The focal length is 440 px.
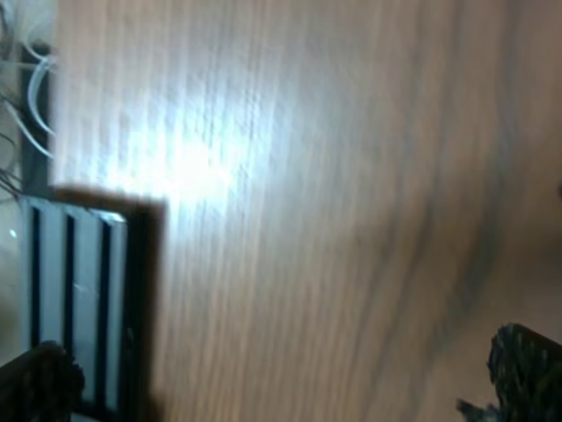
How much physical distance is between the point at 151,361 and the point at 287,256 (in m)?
0.097

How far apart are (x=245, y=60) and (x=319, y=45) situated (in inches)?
1.27

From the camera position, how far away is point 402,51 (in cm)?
17.4

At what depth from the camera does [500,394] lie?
89mm

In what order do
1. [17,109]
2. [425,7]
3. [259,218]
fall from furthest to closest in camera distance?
[17,109], [259,218], [425,7]

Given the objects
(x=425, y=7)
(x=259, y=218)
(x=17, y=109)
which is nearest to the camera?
(x=425, y=7)

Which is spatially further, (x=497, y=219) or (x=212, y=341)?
(x=212, y=341)

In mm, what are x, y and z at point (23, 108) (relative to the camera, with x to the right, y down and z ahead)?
(-647, -258, 1092)

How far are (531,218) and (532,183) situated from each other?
0.014 metres

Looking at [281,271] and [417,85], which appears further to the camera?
[281,271]

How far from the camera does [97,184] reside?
0.720 ft

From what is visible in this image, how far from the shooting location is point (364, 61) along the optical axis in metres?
0.178

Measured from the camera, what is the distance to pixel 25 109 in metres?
1.092

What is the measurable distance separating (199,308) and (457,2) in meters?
0.175

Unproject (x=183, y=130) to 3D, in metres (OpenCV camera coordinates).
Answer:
(-0.045, -0.037, 0.203)

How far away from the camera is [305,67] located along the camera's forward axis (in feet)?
0.604

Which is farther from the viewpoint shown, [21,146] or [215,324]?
[21,146]

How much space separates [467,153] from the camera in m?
0.176

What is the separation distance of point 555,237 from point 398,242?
0.060 metres

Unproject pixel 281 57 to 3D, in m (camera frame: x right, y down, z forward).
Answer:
(0.000, -0.065, 0.186)

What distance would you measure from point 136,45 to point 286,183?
0.094m

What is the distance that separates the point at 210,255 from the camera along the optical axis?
8.34 inches

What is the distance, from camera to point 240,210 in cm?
20.4
